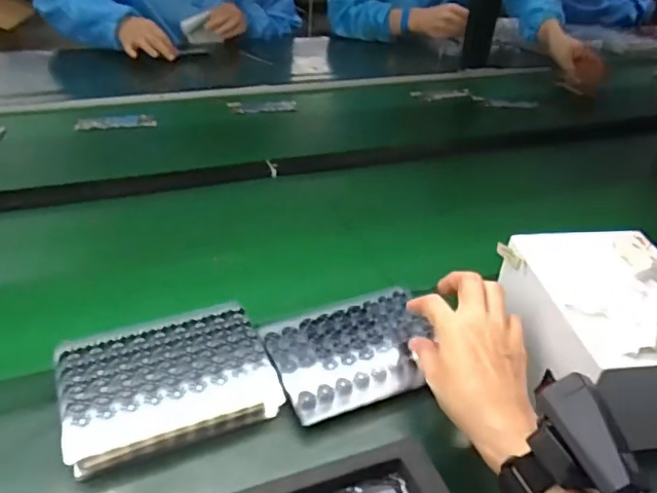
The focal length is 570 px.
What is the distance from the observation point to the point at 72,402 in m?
0.413

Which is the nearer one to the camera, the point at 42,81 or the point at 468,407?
the point at 468,407

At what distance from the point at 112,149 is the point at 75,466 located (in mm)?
660

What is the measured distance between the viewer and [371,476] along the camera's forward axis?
39.6 centimetres

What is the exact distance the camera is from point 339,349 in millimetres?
488

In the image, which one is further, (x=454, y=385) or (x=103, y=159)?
(x=103, y=159)

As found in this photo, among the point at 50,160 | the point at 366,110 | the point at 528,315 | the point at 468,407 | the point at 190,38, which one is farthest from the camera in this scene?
the point at 190,38

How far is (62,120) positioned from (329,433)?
2.308ft

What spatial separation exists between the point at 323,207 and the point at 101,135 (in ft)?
1.409

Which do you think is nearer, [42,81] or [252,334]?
[252,334]

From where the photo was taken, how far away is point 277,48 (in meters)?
1.481

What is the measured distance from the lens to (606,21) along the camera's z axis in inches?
64.19

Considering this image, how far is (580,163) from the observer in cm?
105.3

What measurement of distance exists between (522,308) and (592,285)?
61 mm

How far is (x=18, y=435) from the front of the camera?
16.73 inches

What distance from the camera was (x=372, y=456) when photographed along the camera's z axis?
396 millimetres

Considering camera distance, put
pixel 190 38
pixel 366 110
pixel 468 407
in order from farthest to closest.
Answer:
pixel 190 38 > pixel 366 110 > pixel 468 407

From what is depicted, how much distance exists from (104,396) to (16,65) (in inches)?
46.03

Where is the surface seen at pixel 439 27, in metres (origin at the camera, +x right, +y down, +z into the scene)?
(0.258, -0.507, 1.326)

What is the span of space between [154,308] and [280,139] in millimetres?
653

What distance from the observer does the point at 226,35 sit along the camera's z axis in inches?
52.42

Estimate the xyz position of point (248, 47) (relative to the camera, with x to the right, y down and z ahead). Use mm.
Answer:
(-196, -489, 1411)

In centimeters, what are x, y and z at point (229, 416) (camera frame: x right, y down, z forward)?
(-7.9, 13.5, 45.7)
